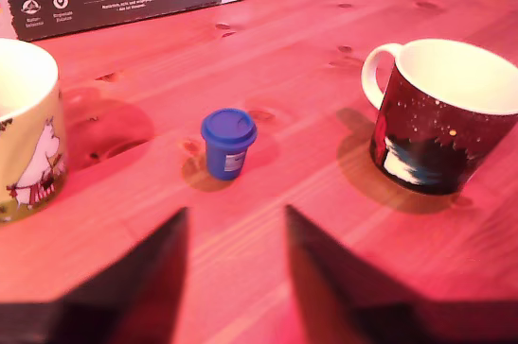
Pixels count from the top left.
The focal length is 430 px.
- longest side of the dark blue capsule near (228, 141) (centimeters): 4.7
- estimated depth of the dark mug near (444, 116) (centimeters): 24.8
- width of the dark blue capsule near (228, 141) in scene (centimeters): 3.1
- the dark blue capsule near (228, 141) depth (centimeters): 26.2
